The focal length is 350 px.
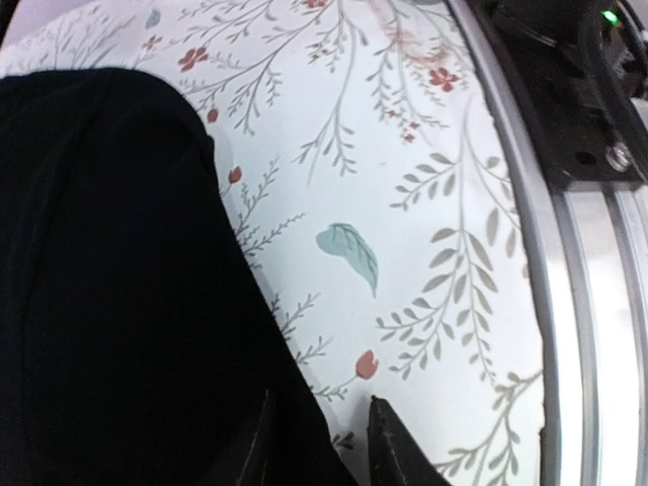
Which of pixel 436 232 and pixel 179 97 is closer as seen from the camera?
pixel 436 232

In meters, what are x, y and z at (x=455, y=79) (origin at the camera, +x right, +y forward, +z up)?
(0.061, 0.137, 0.072)

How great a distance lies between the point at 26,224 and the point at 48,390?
87 millimetres

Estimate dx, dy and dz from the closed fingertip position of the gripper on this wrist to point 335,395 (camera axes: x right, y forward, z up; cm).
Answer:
(0.4, 0.6, 0.3)

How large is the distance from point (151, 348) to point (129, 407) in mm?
25

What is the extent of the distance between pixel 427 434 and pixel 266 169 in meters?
0.110

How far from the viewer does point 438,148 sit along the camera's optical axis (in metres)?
0.125

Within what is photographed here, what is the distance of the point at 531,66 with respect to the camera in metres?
0.125

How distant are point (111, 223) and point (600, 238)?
0.652 ft

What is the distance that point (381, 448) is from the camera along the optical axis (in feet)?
0.247

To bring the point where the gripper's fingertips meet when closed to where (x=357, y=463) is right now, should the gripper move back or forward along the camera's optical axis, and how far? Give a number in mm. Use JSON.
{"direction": "back", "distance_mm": 33}

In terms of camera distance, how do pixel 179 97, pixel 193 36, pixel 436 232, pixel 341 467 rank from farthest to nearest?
pixel 193 36 → pixel 179 97 → pixel 436 232 → pixel 341 467

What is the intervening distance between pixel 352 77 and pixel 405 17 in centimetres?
5.8

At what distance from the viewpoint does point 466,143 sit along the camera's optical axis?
125 millimetres

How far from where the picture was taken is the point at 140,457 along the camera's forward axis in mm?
95

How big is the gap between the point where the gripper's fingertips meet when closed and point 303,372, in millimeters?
15

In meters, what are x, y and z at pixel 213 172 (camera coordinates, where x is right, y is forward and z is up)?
(-0.043, 0.131, 0.026)

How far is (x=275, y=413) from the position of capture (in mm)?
92

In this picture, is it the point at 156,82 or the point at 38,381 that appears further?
the point at 156,82

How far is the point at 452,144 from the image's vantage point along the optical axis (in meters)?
0.126

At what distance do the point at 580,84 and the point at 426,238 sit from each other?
113mm

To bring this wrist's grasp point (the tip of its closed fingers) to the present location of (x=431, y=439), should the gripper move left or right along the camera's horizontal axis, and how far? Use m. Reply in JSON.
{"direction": "right", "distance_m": 0.034}

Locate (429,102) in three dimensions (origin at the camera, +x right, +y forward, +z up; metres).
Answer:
(0.046, 0.133, 0.057)

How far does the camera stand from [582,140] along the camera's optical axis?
0.361ft

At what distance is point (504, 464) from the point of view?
8.4 cm

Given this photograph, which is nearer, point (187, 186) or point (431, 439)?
point (431, 439)

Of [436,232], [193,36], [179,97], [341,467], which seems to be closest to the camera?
[341,467]
